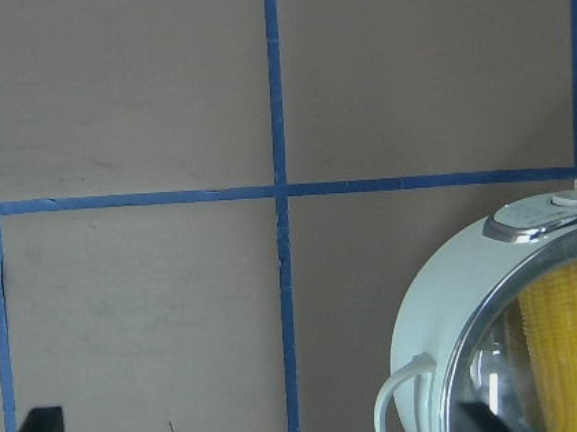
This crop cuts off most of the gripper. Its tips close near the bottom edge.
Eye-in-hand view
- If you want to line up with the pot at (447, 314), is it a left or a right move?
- Right.
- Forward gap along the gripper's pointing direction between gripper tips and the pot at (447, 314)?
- About 24.8 cm.
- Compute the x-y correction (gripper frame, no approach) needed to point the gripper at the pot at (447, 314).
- Right by 14.6 cm / down by 4.9 cm.
